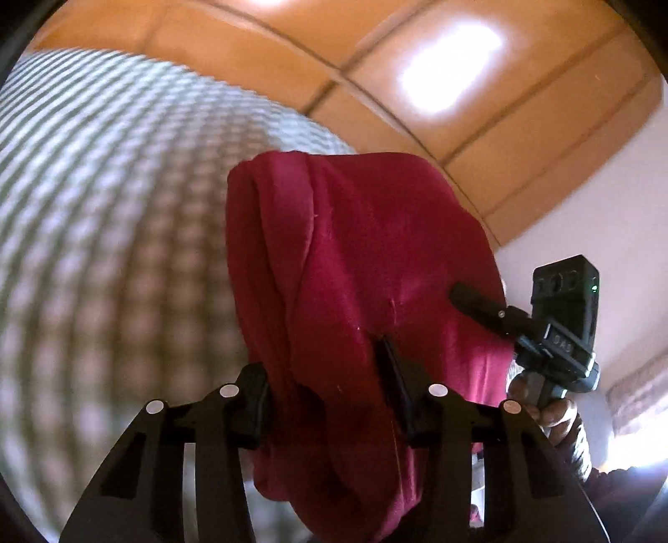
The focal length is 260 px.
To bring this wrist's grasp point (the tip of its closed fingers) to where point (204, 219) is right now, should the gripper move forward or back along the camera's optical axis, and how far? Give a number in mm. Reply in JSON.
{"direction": "forward", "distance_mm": 52}

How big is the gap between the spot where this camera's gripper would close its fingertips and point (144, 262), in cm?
12.8

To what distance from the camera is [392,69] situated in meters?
0.391

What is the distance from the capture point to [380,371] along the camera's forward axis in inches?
3.78

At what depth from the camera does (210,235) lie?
0.178 m

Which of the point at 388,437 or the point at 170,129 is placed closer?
the point at 388,437

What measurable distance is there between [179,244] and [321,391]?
0.140 m

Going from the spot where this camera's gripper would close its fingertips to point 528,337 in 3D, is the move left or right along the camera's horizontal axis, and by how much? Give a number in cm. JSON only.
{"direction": "right", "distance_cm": 13.0}

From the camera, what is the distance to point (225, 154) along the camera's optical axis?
0.245 meters

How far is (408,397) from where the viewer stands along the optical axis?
7.4 cm

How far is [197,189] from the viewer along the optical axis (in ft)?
0.637

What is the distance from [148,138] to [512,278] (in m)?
1.387

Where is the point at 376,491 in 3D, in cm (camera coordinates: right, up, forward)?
(1.5, -7.6, 6.9)

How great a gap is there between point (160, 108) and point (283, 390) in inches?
13.18

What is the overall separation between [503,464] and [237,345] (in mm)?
146

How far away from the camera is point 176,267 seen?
0.479ft

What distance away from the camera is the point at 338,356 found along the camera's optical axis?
3.61 inches

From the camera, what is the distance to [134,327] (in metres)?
0.108

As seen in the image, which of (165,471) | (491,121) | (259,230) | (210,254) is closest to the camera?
(165,471)

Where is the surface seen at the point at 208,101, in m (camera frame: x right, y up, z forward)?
(-0.181, 0.259, 0.277)

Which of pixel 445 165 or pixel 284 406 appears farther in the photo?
pixel 445 165

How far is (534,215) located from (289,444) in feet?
4.425

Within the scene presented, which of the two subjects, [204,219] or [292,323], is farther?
[204,219]

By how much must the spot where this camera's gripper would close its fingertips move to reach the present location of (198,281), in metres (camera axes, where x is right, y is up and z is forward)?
(-0.088, 0.033, 0.022)

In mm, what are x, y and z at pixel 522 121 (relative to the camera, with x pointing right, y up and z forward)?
(564, 474, 505)

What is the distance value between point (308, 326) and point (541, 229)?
1373 millimetres

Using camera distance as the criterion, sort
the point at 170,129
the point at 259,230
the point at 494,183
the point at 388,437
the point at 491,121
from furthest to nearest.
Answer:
the point at 494,183 → the point at 491,121 → the point at 170,129 → the point at 259,230 → the point at 388,437
